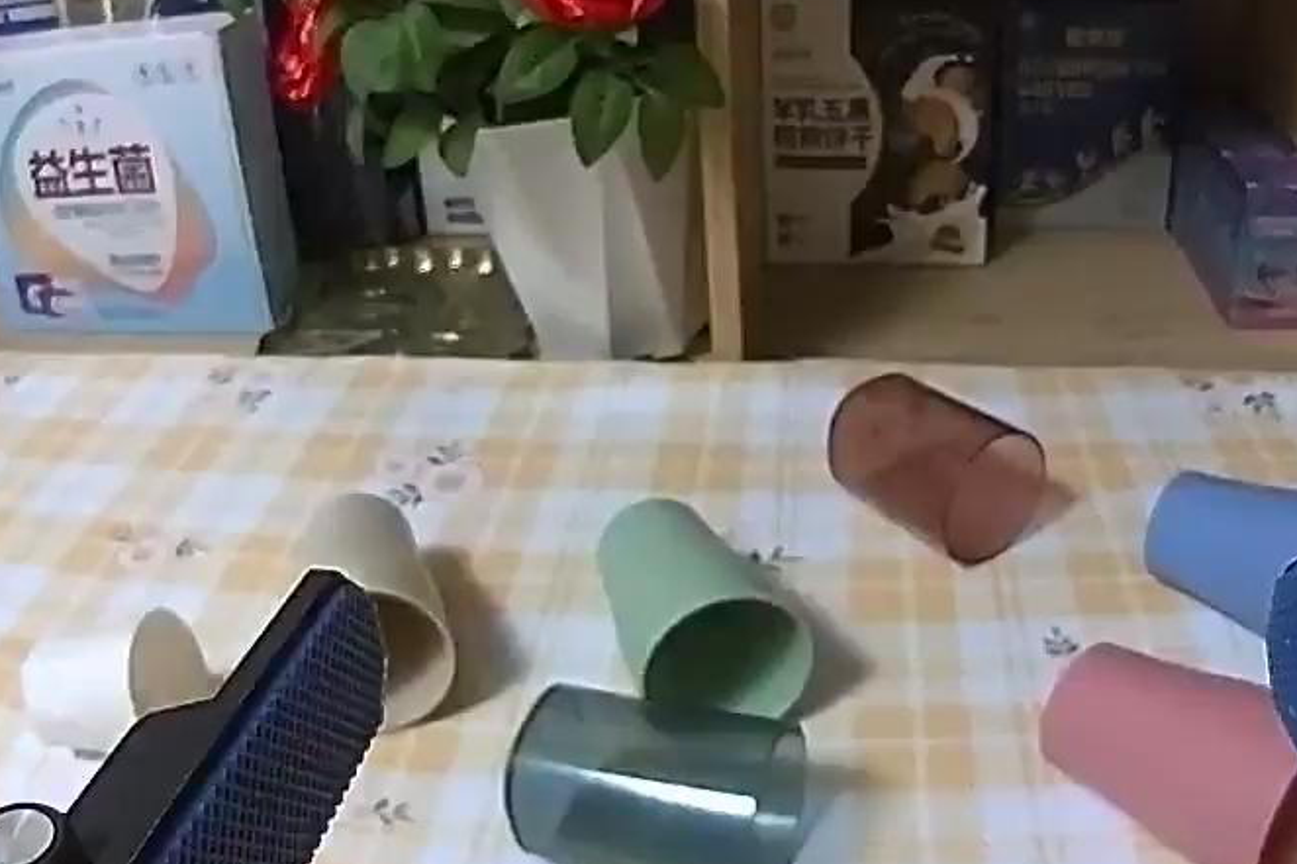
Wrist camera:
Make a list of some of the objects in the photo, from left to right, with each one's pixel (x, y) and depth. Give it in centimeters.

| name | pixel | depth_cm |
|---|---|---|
| beige cup | [81, 692] | 40.2 |
| beige cup | [363, 539] | 48.7 |
| white flower pot | [602, 261] | 74.7 |
| light green cup | [698, 625] | 49.9 |
| red cup | [966, 482] | 56.0 |

